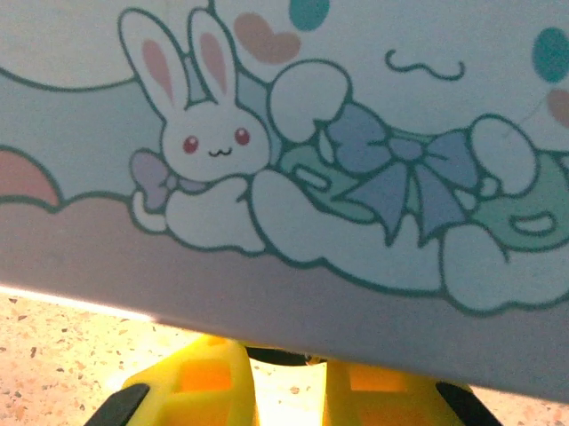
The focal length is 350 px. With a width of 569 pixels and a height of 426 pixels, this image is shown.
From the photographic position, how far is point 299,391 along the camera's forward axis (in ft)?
0.446

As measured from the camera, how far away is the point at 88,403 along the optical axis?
0.448ft

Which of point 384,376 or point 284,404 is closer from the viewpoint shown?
point 384,376

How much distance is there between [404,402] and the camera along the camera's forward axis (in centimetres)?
5.9

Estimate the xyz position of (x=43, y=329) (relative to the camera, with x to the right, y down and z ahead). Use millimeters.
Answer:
(-96, 45, 136)

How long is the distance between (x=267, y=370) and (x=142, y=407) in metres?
0.086

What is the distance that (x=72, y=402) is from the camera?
5.37 inches

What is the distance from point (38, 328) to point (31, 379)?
20 millimetres

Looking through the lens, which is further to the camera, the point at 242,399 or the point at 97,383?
the point at 97,383

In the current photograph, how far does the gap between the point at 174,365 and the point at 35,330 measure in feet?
0.334

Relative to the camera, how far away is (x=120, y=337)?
0.136m

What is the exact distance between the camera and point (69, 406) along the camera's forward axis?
13.6 cm

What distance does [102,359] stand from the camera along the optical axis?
13.6 centimetres

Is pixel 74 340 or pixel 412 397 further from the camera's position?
pixel 74 340

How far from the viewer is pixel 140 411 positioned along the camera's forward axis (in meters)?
0.056

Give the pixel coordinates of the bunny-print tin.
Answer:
(356, 133)

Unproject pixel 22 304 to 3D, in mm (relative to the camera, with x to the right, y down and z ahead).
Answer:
(-104, 35, 136)

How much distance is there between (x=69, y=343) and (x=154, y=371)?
92mm
